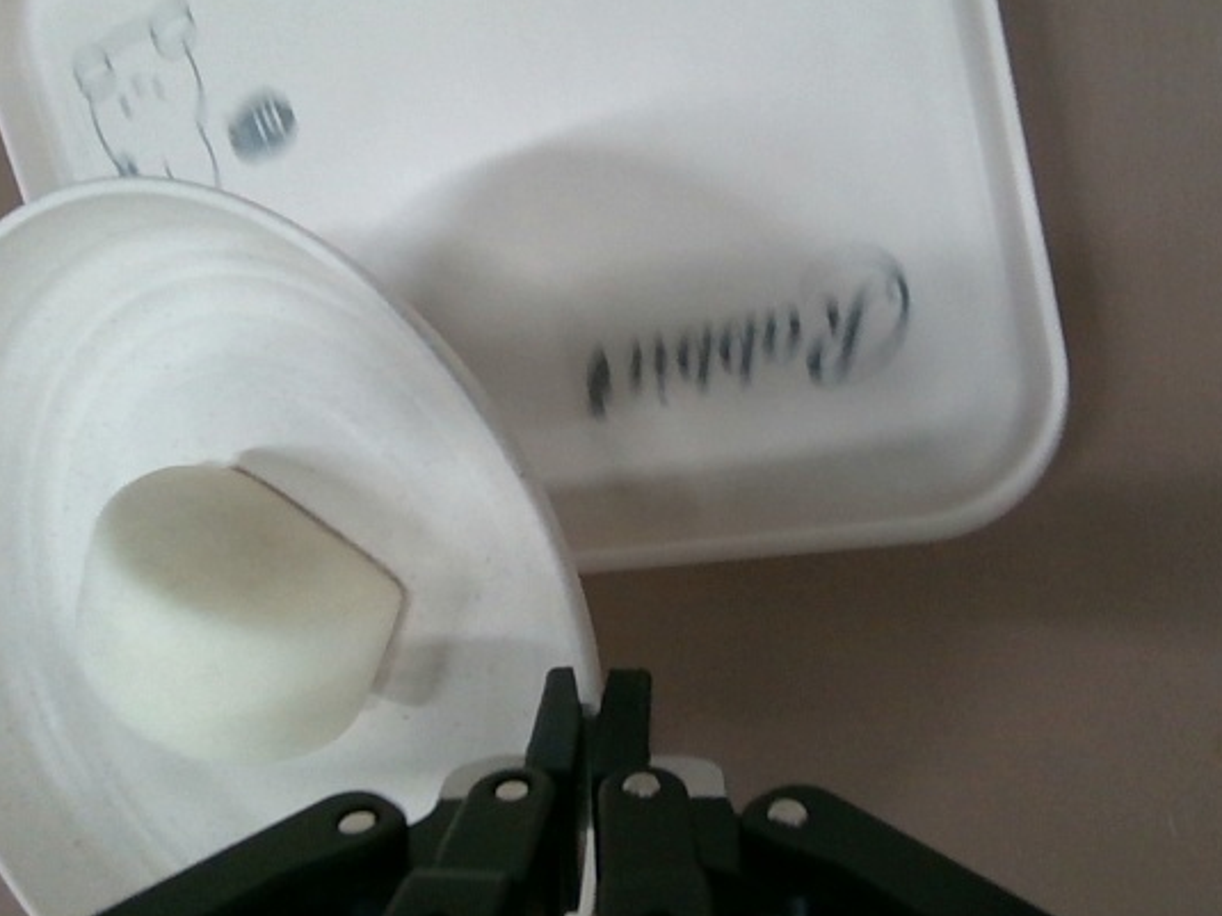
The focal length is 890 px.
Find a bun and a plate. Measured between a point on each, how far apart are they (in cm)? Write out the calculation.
Bun: pixel (229, 611), depth ~ 17.4 cm
Plate: pixel (58, 371), depth ~ 21.2 cm
Gap across the image ~ 7.7 cm
Depth gap = 21.2 - 17.4 = 3.8 cm
Straight-line distance = sqrt(gap across the image**2 + depth gap**2) = sqrt(7.7**2 + 3.8**2) = 8.6 cm
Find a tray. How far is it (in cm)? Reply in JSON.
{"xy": [608, 51], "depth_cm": 20.7}
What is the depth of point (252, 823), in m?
0.22
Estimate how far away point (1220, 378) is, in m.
0.17
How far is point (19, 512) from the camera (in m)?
0.23
